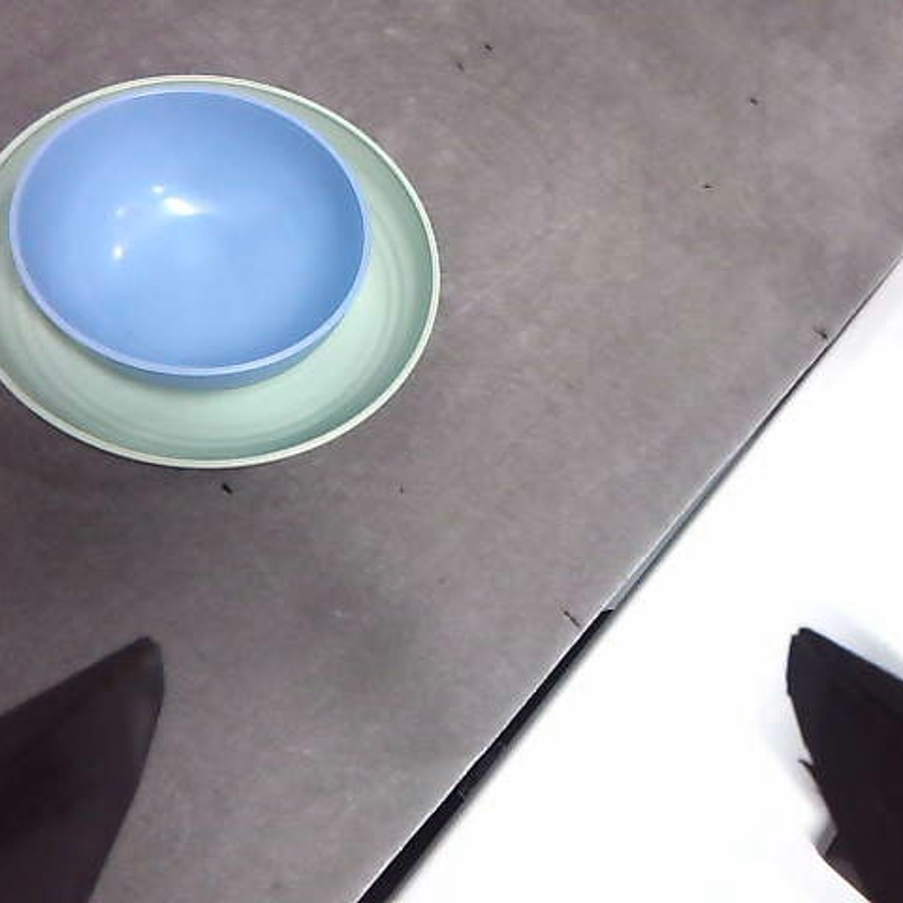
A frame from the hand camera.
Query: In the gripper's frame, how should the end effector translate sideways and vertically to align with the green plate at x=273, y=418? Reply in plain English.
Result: Move 0.090 m left and 0.045 m down.
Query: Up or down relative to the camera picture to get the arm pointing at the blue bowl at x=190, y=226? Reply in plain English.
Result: Needs to go up.
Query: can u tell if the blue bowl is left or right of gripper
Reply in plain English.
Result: Looks like left.
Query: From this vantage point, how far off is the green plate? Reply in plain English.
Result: Close to 0.371 m.
